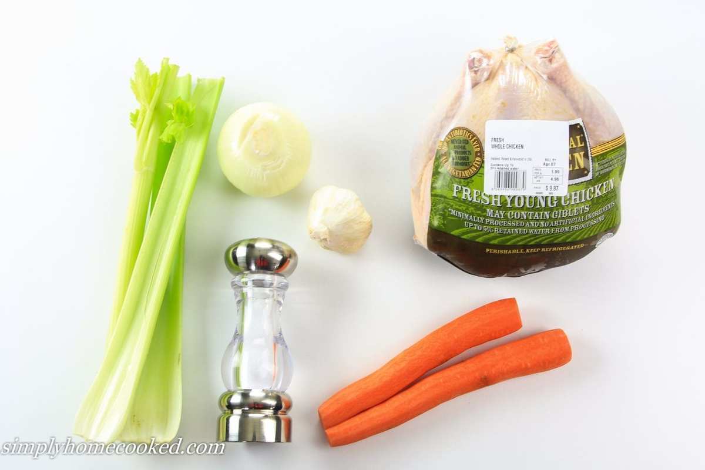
From the viewpoint of this photo, the celery rib at (147,279) is 78.1 cm away.
From the viewpoint of this photo, the pepper grinder at (257,345) is 76.3 cm away.
From the viewpoint of this photo, the carrot at (457,385) is 78.8 cm away.
From the viewpoint of this photo, the plastic wrap on chicken at (519,165) is 75.4 cm away.
The object referred to as the carrot at (457,385) is roughly 22.0 cm long.
